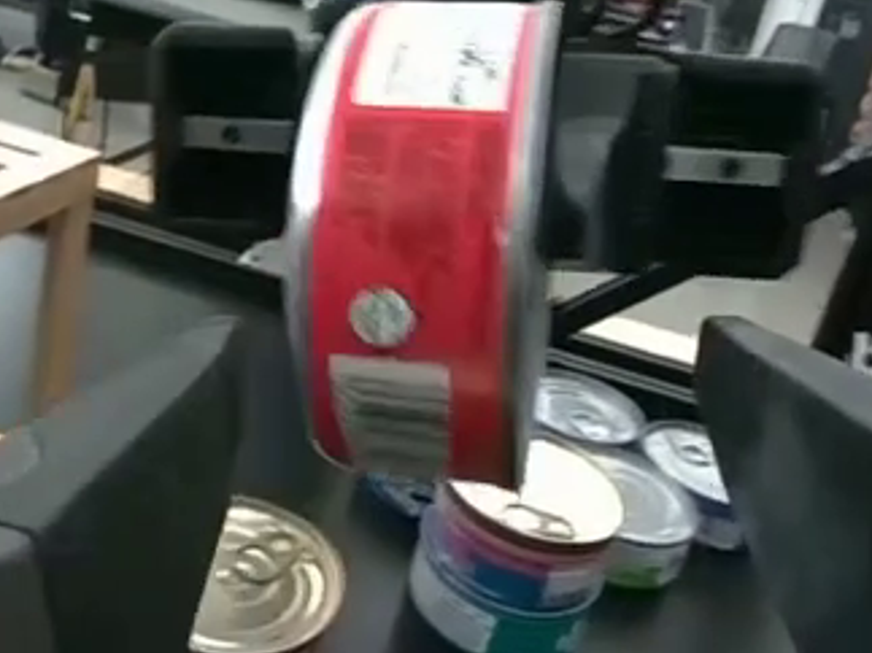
Would the silver lid at column 276, row 578 need a longer hook than the red-labelled can at column 417, row 268 to pull it in to the camera?
[A] yes
[B] no
-> [A]
If the red-labelled can at column 417, row 268 should be pushed away from the silver lid at column 276, row 578, do the fingers go on its right or left side in the camera image?
[A] right
[B] left
-> [B]
If you slide a sheet of paper down over the printed photo from its top edge, which of the silver lid at column 276, row 578 or the red-labelled can at column 417, row 268 gets hidden first?
[A] the silver lid
[B] the red-labelled can
-> [B]
After rotating the image 180 degrees, is the silver lid at column 276, row 578 on the right or left of the red-labelled can at column 417, row 268?
[A] right
[B] left
-> [A]
